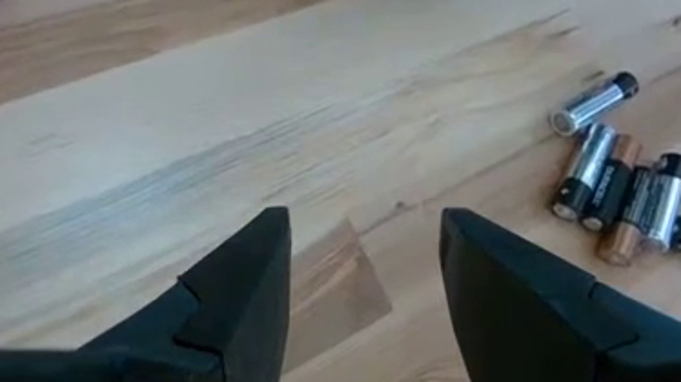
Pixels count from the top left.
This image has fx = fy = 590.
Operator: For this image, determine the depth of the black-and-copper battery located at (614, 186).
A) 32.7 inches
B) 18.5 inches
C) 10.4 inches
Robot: C
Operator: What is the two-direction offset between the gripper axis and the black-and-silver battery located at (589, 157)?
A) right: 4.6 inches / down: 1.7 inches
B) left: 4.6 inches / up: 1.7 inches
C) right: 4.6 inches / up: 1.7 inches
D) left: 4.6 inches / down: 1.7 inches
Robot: A
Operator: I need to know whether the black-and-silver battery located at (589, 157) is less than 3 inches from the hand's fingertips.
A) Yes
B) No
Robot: B
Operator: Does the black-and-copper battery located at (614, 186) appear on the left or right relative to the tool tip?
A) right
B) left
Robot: A
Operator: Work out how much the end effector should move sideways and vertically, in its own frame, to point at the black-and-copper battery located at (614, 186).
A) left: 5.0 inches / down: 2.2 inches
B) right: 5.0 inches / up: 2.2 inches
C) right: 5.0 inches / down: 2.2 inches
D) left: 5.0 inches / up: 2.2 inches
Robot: C
